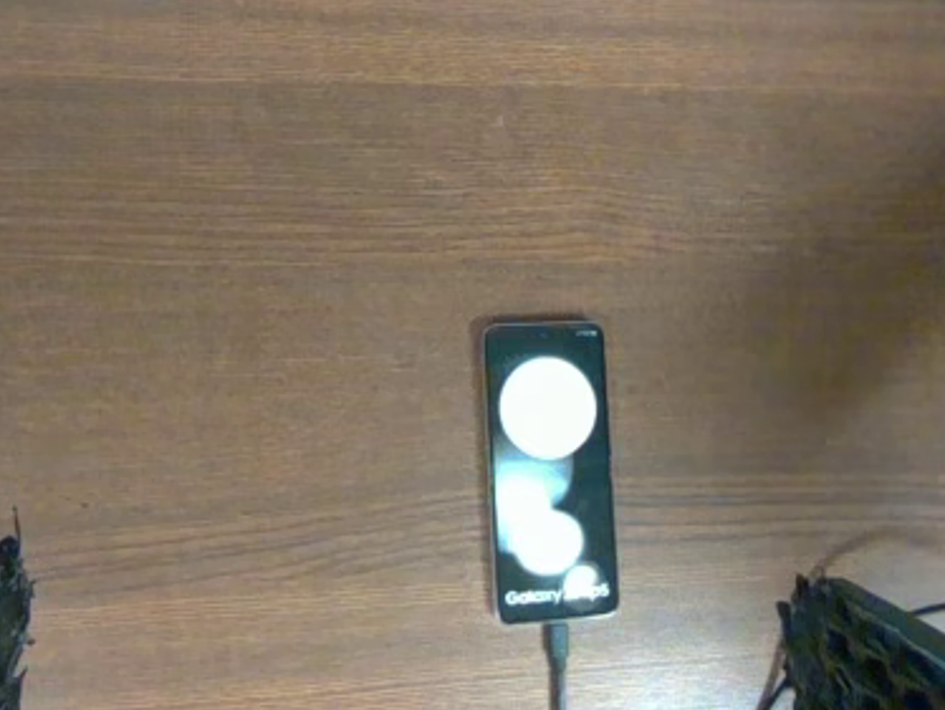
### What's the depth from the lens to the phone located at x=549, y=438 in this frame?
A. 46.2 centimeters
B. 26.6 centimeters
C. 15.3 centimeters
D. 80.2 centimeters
A

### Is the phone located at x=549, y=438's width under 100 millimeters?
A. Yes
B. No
A

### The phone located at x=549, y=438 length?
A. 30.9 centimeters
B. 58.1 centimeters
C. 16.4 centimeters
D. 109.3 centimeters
C

